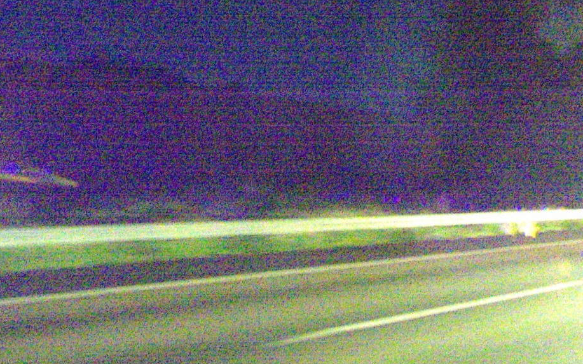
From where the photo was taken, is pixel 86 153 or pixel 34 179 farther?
pixel 86 153

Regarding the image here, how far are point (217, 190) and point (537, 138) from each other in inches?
671

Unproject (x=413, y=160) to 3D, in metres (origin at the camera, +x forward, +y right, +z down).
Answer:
(27.62, 5.34, -0.91)

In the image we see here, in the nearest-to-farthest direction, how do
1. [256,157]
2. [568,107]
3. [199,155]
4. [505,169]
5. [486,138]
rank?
[199,155] < [256,157] < [568,107] < [486,138] < [505,169]

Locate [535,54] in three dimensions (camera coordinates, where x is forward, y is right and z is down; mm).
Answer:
(27520, 10609, -5318)

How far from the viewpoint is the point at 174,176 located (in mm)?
19732

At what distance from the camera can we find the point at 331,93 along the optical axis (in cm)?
2463

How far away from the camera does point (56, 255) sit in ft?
48.1

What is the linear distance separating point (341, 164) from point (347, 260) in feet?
39.4

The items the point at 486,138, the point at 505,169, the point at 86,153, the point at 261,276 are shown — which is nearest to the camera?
the point at 261,276

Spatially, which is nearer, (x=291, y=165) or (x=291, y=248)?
(x=291, y=248)

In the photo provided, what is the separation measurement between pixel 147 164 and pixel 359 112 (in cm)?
961

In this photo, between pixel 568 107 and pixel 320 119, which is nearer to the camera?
pixel 320 119

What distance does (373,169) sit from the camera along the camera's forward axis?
2595 centimetres

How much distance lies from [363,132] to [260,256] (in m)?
13.0

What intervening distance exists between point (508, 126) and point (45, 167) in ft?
67.8

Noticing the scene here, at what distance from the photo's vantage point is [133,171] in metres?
19.0

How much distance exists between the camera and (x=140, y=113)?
19.2m

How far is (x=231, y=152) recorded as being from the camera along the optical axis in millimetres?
21419

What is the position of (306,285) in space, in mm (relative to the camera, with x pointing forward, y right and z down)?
(9852, 237, 1557)

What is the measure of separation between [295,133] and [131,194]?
291 inches

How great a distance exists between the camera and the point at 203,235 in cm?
1417

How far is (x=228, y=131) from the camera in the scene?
839 inches
